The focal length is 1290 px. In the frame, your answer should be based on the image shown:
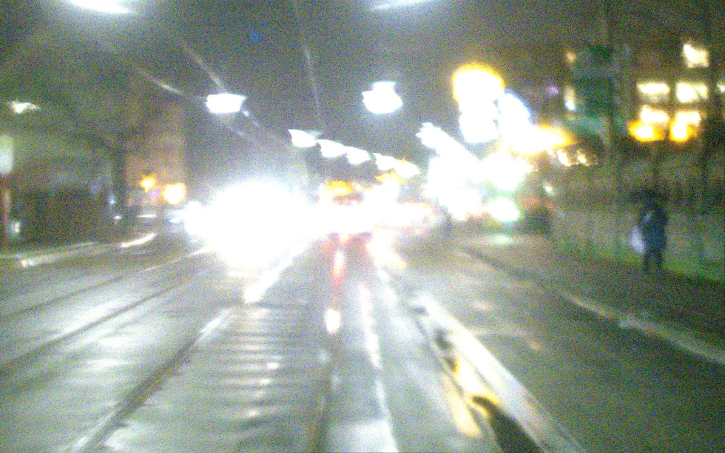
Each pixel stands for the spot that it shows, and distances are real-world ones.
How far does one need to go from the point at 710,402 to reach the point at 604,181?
2319 cm

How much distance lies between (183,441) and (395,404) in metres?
2.07

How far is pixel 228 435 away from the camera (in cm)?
874

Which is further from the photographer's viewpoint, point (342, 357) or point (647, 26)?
point (647, 26)

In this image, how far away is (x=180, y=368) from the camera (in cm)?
1233

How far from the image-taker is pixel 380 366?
41.4 feet

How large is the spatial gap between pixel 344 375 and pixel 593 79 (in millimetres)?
21666

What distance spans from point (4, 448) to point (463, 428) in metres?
3.11

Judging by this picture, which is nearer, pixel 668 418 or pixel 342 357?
pixel 668 418

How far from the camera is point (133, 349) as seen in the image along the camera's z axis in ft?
45.9

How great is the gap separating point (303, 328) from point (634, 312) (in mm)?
5153

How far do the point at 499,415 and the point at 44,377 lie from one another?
4.49 metres

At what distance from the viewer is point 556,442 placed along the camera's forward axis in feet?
28.5

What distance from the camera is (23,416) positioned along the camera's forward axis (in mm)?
9676

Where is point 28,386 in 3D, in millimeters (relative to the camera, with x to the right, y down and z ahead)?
(-2845, 1400, 11096)

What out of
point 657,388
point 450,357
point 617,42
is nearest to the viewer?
point 657,388

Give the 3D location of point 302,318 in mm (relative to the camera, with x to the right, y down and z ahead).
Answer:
(-802, 1334, 18026)

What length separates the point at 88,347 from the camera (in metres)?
14.0

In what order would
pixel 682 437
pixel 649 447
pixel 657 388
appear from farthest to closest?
pixel 657 388 → pixel 682 437 → pixel 649 447

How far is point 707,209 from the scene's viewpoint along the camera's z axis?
78.6ft

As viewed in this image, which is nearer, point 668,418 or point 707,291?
point 668,418

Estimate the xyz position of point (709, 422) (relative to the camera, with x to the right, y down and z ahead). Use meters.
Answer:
(2.60, 1.49, 9.64)

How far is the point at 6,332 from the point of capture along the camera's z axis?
52.6ft
